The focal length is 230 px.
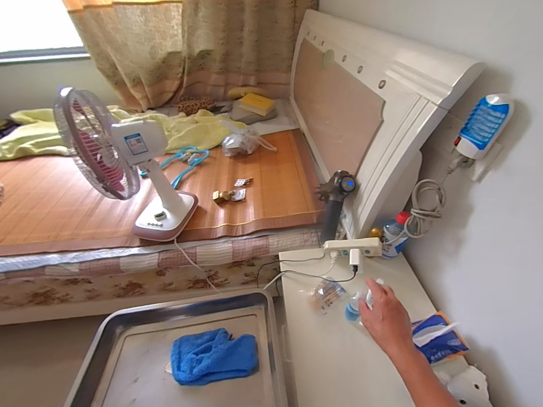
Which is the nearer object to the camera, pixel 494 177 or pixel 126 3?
pixel 494 177

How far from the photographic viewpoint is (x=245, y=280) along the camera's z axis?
952mm

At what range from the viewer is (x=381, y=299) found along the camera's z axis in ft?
1.459

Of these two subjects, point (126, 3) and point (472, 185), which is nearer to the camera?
point (472, 185)

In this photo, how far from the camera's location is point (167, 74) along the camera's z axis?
1.815m

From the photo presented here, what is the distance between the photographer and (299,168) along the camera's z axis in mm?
1156

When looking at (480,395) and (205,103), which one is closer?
(480,395)

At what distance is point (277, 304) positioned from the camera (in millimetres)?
822

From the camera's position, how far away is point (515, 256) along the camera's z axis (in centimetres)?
44.8

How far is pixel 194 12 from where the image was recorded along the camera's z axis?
152.9 cm

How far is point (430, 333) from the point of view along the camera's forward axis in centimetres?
50.5

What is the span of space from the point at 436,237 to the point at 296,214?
18.16 inches

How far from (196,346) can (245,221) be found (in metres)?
0.473

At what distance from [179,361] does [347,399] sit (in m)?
0.480

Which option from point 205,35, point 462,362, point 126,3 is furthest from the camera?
point 205,35

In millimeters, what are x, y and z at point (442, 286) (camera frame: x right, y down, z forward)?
(467, 226, 623)

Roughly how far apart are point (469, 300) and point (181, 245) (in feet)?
2.919

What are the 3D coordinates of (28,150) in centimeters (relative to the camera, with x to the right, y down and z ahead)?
(-151.1, -32.8, 141.8)

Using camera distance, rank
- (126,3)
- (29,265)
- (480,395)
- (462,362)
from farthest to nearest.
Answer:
(126,3)
(29,265)
(462,362)
(480,395)

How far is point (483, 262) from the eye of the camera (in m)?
0.516

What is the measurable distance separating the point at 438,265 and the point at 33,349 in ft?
7.329

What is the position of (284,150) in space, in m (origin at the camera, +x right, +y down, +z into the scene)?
(0.071, -0.301, 1.286)

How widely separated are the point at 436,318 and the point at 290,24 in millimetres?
1994
